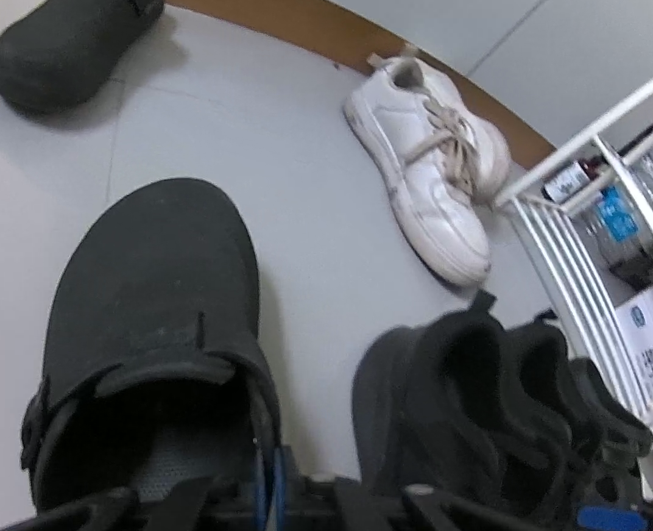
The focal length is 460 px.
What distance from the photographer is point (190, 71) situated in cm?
45.2

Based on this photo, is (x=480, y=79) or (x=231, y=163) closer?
(x=231, y=163)

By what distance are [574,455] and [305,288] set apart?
0.245 metres

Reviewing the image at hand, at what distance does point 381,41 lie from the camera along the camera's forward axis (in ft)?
2.100

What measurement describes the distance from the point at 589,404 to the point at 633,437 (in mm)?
68

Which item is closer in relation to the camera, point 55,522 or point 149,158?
point 55,522

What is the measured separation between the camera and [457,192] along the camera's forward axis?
0.475 metres

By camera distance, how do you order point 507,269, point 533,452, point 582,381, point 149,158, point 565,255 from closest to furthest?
point 533,452, point 149,158, point 582,381, point 507,269, point 565,255

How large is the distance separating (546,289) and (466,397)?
0.442m

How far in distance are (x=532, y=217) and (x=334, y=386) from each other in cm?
53.0

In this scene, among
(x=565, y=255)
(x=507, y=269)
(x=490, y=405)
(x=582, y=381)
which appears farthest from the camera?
(x=565, y=255)

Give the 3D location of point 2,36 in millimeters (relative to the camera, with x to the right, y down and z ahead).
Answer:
(-259, -217, 280)

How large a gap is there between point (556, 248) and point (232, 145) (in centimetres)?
53.0

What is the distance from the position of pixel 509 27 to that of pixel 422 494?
75.5cm

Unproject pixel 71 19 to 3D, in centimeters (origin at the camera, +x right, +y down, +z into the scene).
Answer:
(-20.0, -22.3, 30.1)

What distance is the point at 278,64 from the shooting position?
0.559m

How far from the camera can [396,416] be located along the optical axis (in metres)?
0.266

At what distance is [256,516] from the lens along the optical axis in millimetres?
88

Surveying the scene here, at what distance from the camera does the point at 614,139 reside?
0.839 meters

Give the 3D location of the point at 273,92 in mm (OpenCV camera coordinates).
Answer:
(-56, -208, 510)

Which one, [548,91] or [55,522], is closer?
[55,522]

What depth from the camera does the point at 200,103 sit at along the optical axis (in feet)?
1.397

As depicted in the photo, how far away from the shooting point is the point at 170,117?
1.280 ft
